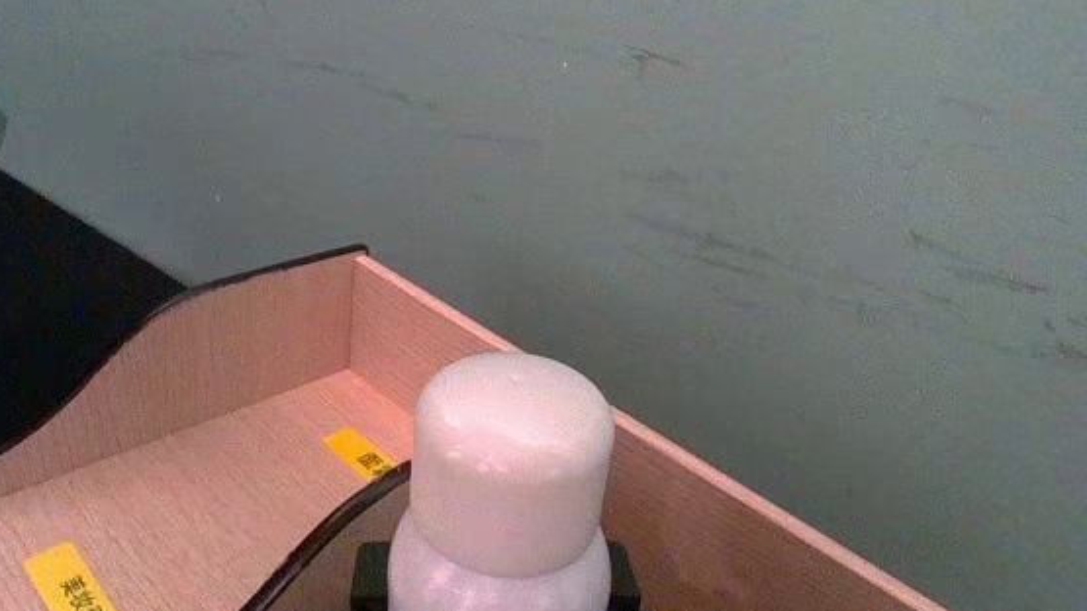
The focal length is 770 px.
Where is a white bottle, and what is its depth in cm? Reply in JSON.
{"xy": [496, 576], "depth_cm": 12.7}
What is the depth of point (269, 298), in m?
0.29
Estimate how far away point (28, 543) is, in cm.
23.2
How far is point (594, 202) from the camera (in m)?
0.32
